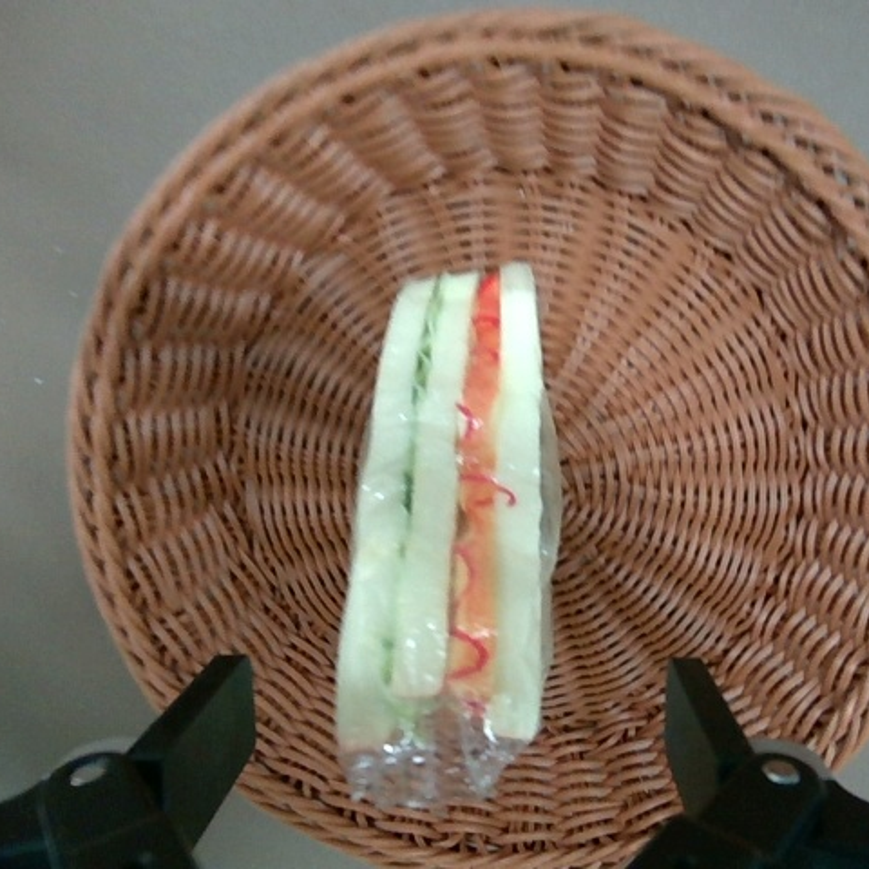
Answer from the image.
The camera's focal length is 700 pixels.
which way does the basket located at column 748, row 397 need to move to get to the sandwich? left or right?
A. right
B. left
B
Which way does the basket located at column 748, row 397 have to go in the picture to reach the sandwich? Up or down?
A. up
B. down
B
